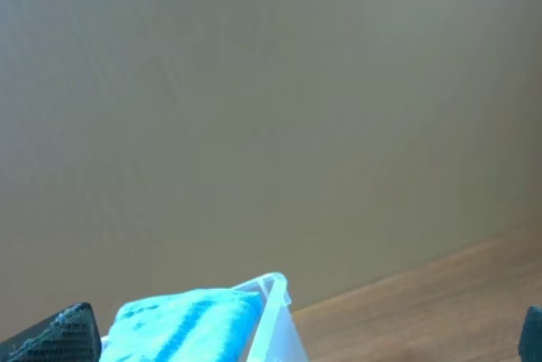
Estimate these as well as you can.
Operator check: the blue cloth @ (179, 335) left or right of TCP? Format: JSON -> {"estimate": "left"}
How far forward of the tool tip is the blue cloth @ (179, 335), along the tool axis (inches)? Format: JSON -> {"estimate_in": 9.2}
